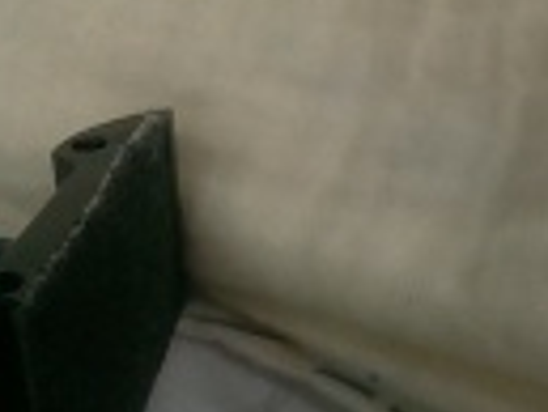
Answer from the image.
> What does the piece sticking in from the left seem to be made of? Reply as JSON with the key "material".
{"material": "plastic or metal, hard to tell which"}
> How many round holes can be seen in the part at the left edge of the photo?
Two round holes can be seen.
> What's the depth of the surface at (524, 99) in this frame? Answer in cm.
8.9 cm
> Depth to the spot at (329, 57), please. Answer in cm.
9.5 cm
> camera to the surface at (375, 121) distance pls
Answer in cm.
9.2 cm
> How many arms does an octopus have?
Eight arms
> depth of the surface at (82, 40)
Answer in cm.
10.2 cm
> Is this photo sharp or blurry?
It is blurry, with little fine detail visible.
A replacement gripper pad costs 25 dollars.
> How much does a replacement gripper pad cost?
25 dollars
